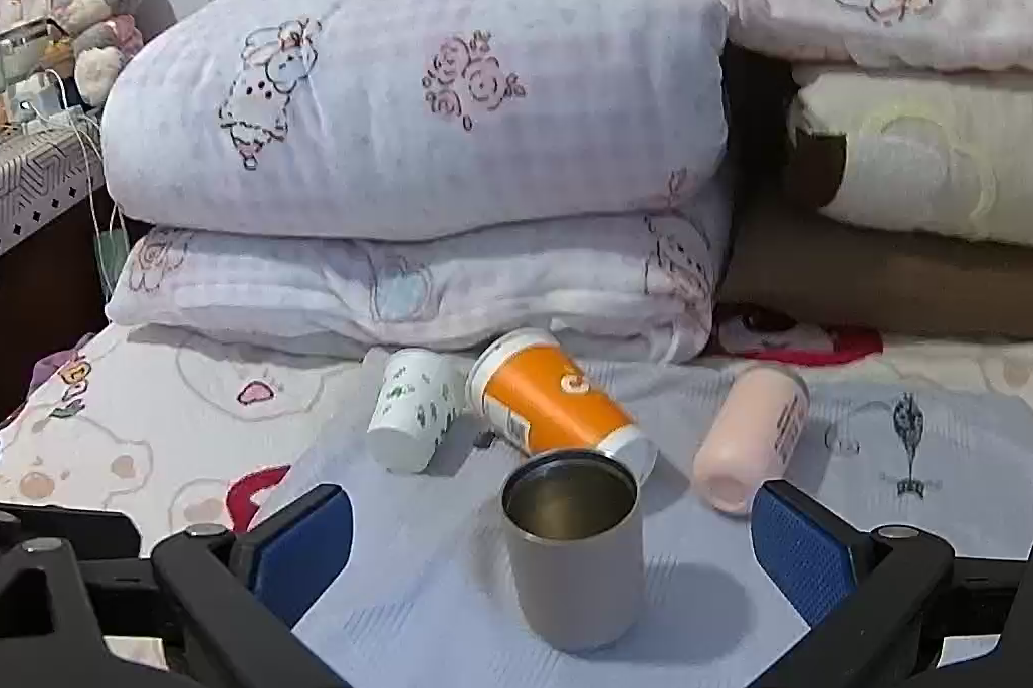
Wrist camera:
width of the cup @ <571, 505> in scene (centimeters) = 7
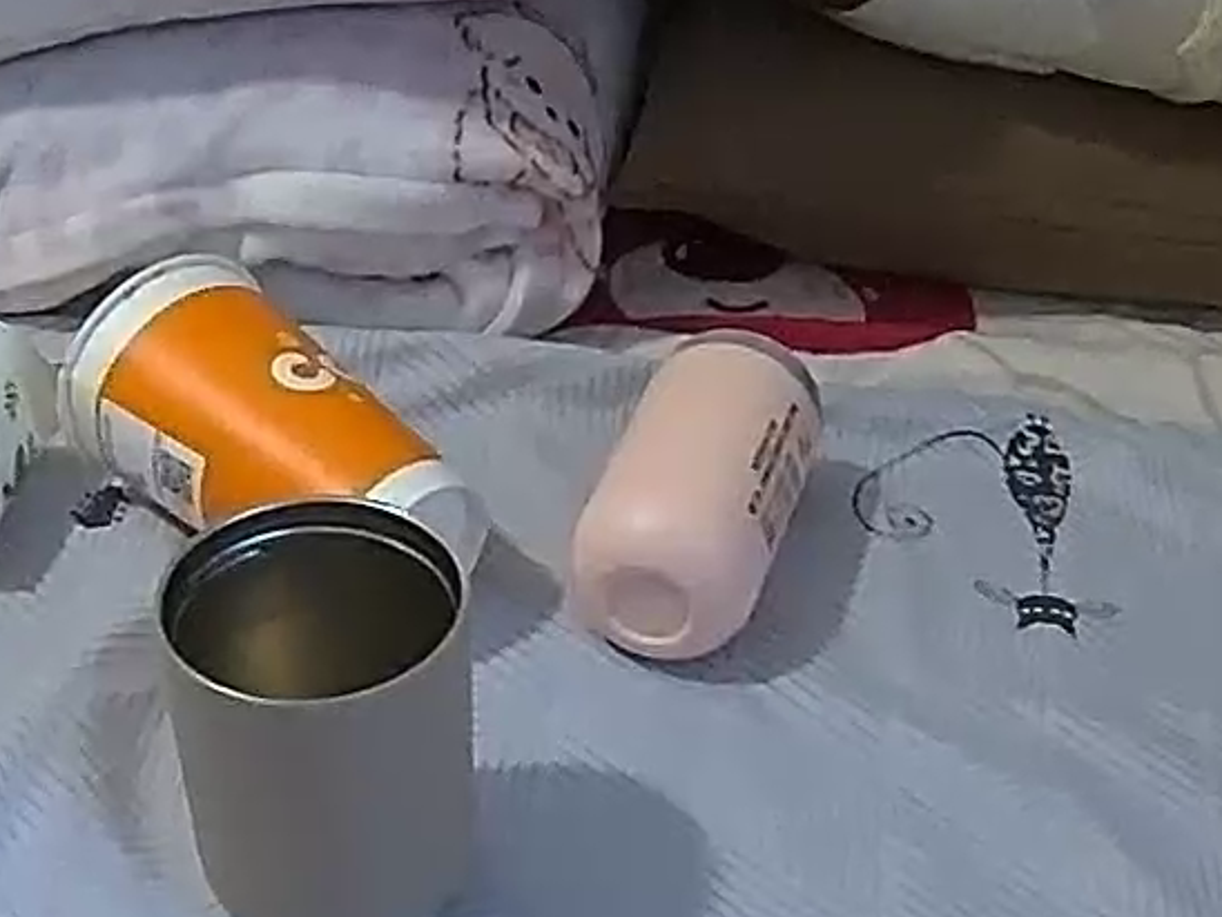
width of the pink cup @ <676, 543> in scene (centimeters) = 6
